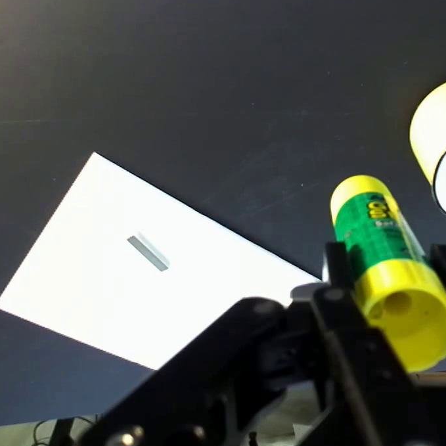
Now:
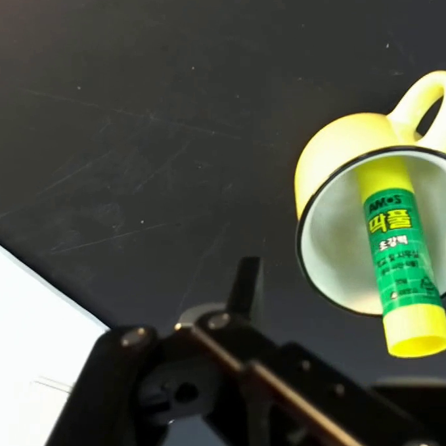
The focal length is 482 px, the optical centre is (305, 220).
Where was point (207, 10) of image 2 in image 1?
[335, 31]
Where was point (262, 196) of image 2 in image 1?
[385, 150]
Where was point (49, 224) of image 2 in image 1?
[241, 198]
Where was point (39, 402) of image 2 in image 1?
hidden
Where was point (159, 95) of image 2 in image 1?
[307, 97]
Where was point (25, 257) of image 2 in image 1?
[227, 223]
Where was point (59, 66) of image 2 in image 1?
[239, 93]
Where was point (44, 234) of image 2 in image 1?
[238, 205]
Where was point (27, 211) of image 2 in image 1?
[225, 192]
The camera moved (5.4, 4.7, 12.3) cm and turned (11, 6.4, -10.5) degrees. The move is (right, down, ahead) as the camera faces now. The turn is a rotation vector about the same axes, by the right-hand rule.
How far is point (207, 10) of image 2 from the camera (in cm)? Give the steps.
In image 1: (335, 31)
Lens distortion: small
Corrected for the turn = (335, 31) rotated by (-11, -6.4, 10.5) degrees = (305, 135)
Parallax in y = 135 - 10 = 125 px
Pixels from centre = 135 - 220 = -85 px
Depth = (focal length * move down - pixels from centre * move ahead) / parallax = (482 * 4.7 - (-85) * 12.3) / 125 = (2265.4 - (-1045.5)) / 125 = 3310.9 / 125 = 26.5 cm
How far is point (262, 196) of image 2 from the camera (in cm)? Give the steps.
In image 1: (385, 150)
Lens distortion: small
Corrected for the turn = (385, 150) rotated by (-11, -6.4, 10.5) degrees = (333, 253)
Parallax in x = 333 - 262 = 71 px
Pixels from centre = 333 - 305 = 28 px
Depth = (focal length * move right - pixels from centre * move ahead) / parallax = (482 * 5.4 - 28 * 12.3) / 71 = (2602.8 - 344.4) / 71 = 2258.4 / 71 = 31.8 cm
